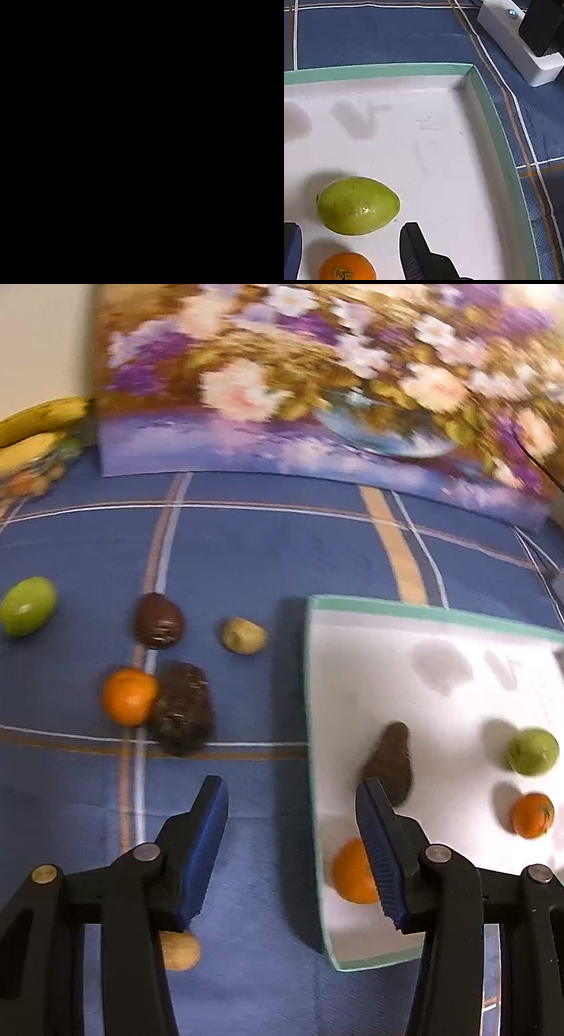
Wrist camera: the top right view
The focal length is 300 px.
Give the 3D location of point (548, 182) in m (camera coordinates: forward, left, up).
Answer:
(0.249, -0.114, -0.036)

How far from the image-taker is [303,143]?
0.219 meters

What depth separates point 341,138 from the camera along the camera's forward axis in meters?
0.228

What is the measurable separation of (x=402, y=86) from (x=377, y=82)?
2.3 centimetres

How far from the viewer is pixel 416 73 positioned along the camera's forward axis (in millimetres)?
252

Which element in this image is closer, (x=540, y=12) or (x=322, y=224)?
(x=322, y=224)

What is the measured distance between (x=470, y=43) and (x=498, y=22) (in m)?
0.045

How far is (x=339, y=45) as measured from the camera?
0.901ft

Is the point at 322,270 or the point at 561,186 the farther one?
the point at 561,186

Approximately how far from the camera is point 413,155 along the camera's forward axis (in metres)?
0.234

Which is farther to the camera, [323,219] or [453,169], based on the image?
[453,169]

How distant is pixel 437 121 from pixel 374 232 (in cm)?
10.8

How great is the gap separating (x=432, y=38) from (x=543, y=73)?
0.125 meters

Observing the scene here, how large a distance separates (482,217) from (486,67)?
0.524 feet

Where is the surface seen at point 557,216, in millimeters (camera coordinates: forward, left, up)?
(236, -120, -63)

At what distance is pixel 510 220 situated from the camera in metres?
0.214

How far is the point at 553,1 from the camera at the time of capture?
0.795ft

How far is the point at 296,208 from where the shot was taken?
193 mm

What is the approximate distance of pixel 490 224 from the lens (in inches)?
8.58

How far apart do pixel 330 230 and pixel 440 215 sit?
0.081m

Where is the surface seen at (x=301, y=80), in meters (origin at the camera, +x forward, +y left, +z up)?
(0.227, 0.099, 0.051)

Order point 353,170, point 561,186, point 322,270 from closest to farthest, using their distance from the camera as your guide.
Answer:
point 322,270 → point 353,170 → point 561,186

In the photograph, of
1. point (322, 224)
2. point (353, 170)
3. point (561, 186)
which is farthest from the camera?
point (561, 186)
